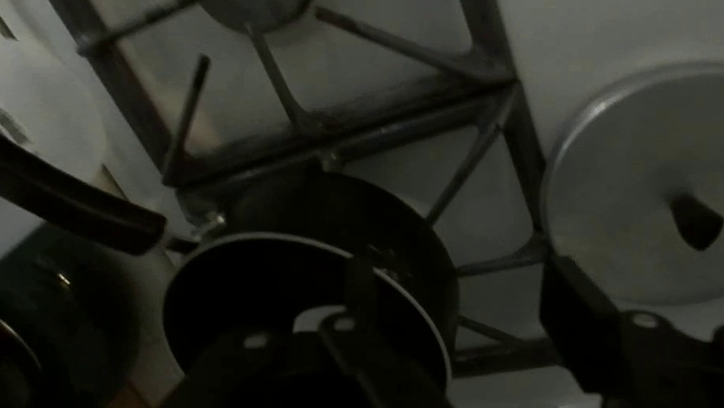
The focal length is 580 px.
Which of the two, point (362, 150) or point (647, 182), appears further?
point (362, 150)

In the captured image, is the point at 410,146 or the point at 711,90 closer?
the point at 711,90

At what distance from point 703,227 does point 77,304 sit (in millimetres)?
431

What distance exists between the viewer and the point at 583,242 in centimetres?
36.0

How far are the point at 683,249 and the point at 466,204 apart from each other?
13.6 cm

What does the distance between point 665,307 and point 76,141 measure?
427mm

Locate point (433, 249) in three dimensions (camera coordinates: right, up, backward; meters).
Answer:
(0.045, -0.029, -0.363)

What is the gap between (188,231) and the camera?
1.526 ft

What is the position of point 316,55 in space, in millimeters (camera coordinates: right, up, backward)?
(-29, 96, -379)

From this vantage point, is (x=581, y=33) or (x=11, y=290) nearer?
(x=581, y=33)

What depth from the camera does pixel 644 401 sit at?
9.2 cm

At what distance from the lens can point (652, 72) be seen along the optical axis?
32.6 cm

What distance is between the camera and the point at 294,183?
36.7 centimetres

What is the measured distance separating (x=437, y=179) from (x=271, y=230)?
14.4cm

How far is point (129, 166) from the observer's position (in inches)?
17.30

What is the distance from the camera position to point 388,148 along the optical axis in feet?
1.252

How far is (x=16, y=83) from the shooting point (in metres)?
0.376
